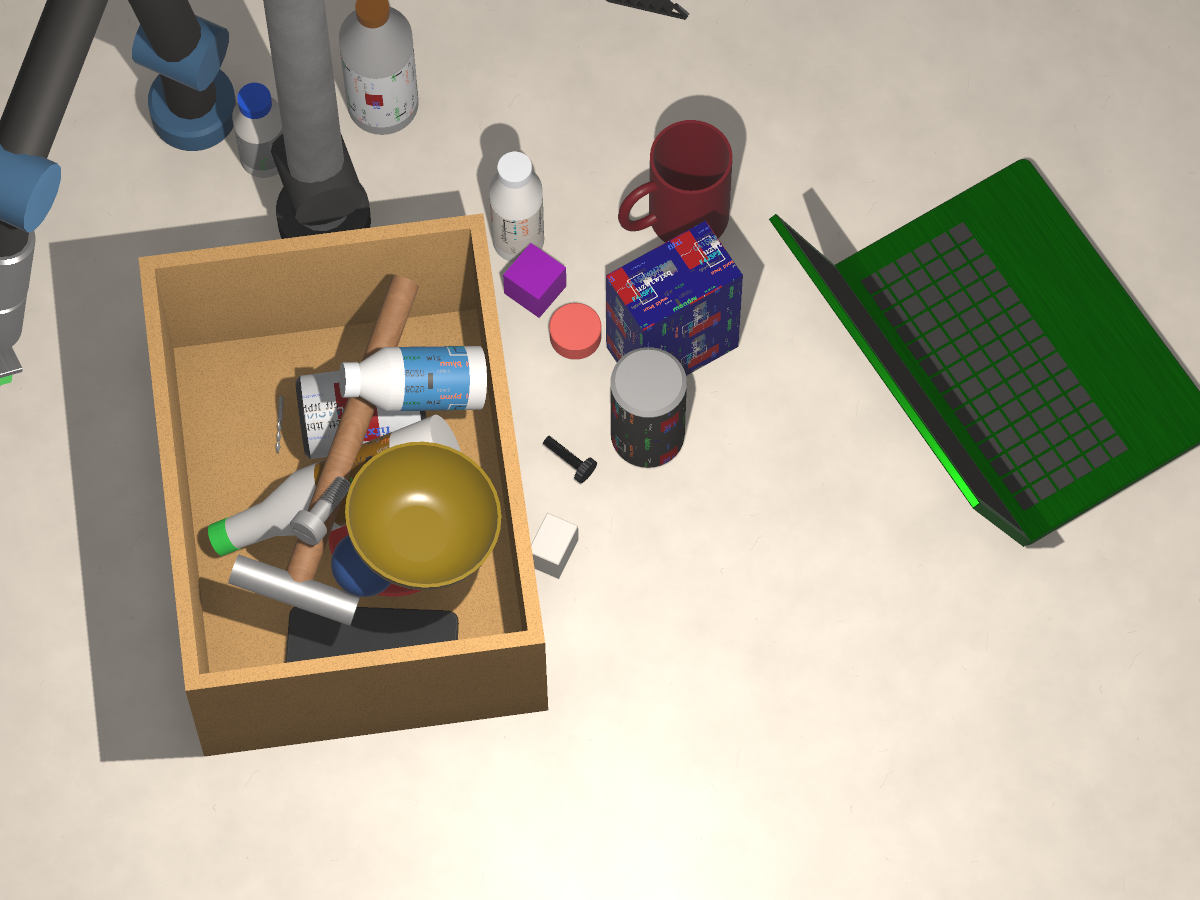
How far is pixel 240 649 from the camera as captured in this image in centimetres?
367.0

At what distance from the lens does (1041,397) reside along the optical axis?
147.63 inches

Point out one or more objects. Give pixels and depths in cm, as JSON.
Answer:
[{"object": "mug", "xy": [684, 181], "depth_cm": 384.3}, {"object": "bolt", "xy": [572, 460], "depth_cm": 372.4}]

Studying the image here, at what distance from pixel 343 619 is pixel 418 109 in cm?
54.4

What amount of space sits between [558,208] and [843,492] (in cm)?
37.8

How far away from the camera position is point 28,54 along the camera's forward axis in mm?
3401

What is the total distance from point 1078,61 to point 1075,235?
0.185 metres

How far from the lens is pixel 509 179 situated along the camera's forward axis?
3686 mm

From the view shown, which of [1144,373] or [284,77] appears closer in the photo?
[284,77]

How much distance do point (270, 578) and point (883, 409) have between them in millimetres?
580

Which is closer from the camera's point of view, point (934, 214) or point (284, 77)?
point (284, 77)

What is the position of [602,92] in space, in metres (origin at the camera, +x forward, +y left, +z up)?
(3.883, -0.002, 0.330)

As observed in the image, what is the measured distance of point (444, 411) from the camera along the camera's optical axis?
375.7 centimetres

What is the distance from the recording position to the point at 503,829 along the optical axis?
3609mm

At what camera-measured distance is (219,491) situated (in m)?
3.728

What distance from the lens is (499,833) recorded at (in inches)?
142.02

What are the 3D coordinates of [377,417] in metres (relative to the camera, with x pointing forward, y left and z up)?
(3.682, 0.195, 0.028)
